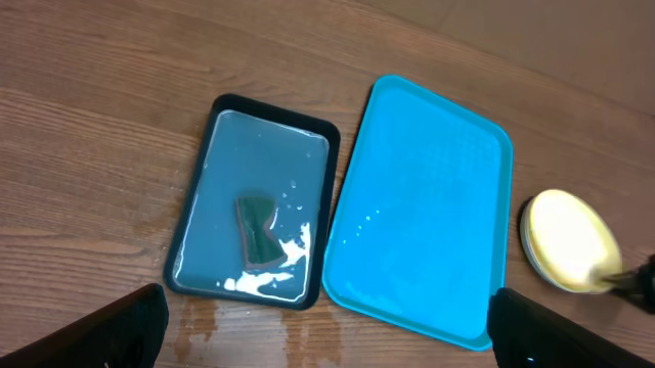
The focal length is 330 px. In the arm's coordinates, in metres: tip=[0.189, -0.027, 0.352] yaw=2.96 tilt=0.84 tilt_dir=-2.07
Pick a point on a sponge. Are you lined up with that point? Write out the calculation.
Sponge: at (258, 230)
Going straight down, the gripper lands at: (232, 299)
Offset right in the picture ≈ 0.025 m
Offset up in the picture ≈ 0.090 m
Picture right, in the arm's axes = (cos(yaw), sin(yaw)) = (cos(2.96), sin(2.96)) = (-0.984, 0.181)
Picture up, in the arm's axes = (-sin(yaw), cos(yaw)) = (-0.181, -0.984)
Move = offset right × picture right + offset up × picture up = 0.025 × (-0.984, 0.181) + 0.090 × (-0.181, -0.984) = (-0.041, -0.084) m
Goal = tip + move = (0.189, -0.027) + (-0.041, -0.084) = (0.148, -0.111) m
Distance to move = √((-0.041)² + (-0.084)²) = 0.093 m
Lined up (within 0.02 m)? 0.093 ≥ 0.02, so no
